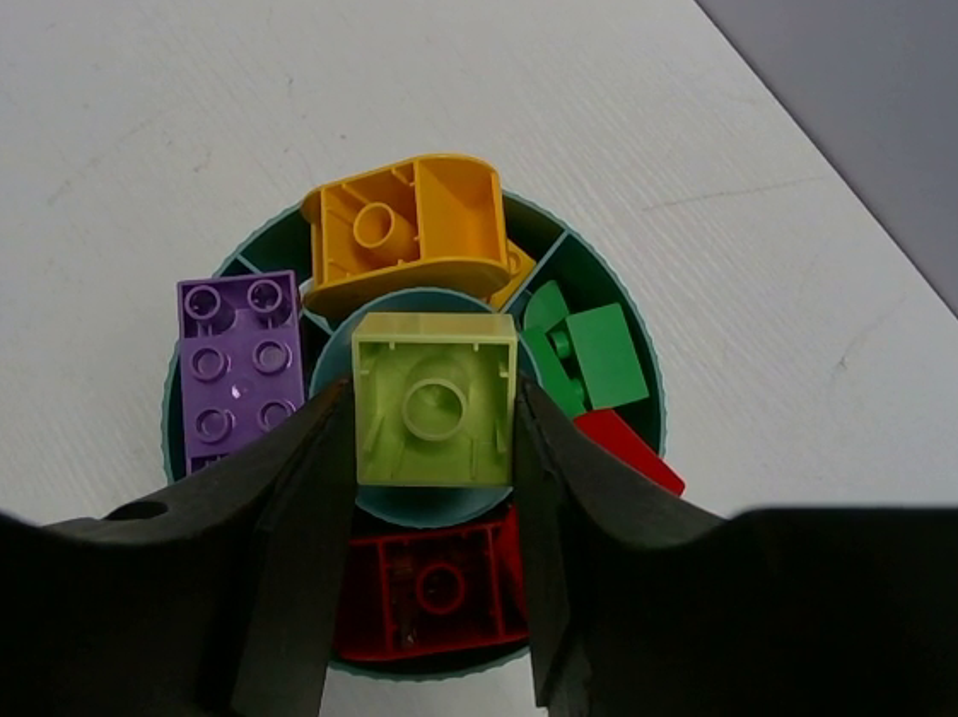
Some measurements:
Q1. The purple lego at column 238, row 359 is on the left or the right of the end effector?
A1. Left.

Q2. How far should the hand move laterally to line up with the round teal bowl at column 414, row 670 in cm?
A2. Left by 0.7 centimetres.

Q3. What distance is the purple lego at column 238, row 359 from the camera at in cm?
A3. 17.7 centimetres.

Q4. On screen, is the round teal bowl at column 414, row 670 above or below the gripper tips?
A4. Below.

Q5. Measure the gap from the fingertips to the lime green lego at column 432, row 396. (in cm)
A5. 1.1 centimetres.

